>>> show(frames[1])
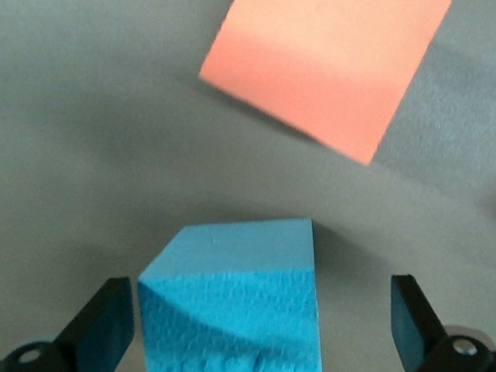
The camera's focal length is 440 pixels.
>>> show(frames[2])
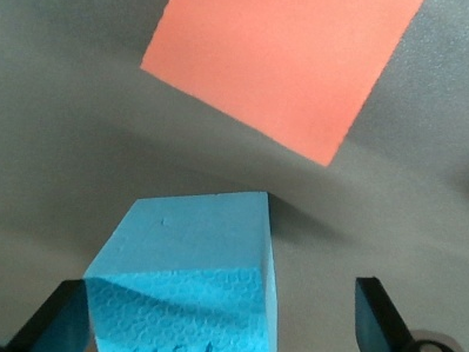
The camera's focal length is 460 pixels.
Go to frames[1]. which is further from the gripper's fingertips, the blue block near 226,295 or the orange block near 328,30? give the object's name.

the orange block

